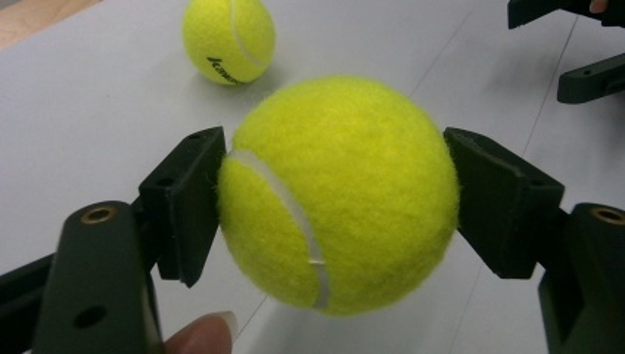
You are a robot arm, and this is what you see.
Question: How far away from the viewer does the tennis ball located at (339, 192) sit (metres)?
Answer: It's about 0.076 m away.

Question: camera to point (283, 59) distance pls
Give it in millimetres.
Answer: 272 mm or so.

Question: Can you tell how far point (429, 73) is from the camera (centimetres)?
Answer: I'd say 27.4 cm.

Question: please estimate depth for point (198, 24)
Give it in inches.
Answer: Around 8.1 in.

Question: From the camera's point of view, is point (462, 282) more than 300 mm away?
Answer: No.

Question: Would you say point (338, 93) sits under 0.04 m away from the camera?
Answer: No.

